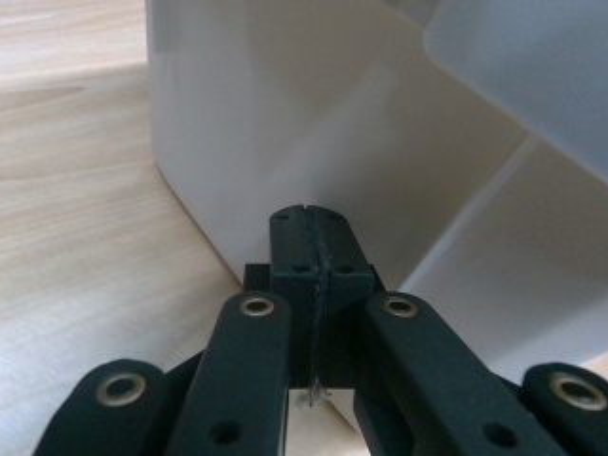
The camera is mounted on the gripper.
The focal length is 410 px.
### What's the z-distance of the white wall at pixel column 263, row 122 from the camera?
That's 0.111 meters.

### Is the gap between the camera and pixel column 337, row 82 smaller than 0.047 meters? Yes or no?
No

